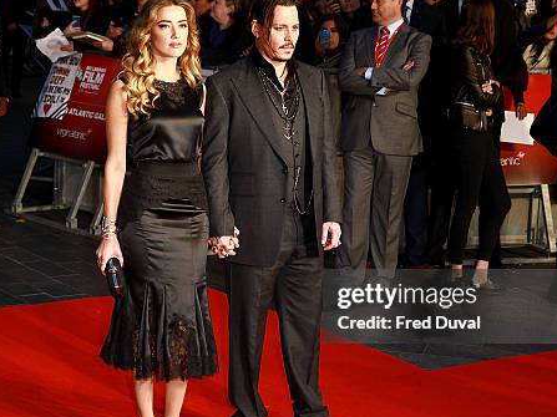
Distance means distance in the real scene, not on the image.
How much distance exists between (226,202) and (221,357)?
1.68m

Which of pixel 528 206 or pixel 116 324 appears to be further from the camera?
pixel 528 206

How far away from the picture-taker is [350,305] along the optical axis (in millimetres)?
7424

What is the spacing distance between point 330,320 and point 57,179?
13.2 feet

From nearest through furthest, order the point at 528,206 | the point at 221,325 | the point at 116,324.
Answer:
the point at 116,324 < the point at 221,325 < the point at 528,206

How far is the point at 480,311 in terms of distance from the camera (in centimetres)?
737

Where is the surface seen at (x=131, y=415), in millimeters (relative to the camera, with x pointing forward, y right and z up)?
(5332, -649, -913)

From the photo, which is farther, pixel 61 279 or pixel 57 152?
pixel 57 152

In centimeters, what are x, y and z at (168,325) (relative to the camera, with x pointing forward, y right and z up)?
(463, -42, -45)

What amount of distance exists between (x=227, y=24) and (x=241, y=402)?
496cm

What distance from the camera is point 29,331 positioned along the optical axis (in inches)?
262

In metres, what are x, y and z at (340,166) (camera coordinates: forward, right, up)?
(8.86, 0.45, 0.31)

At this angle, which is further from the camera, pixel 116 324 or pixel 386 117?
pixel 386 117

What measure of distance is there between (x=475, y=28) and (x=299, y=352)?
327cm

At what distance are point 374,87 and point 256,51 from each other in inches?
102

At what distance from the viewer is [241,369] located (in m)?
4.95

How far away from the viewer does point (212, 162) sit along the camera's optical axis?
4.81 m

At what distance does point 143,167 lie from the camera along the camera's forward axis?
183 inches

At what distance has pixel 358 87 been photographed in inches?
294

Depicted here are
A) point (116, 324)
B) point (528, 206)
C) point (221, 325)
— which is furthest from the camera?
point (528, 206)

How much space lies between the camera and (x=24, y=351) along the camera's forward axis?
248 inches

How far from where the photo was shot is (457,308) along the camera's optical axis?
24.5ft

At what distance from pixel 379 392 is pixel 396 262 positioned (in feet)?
8.06
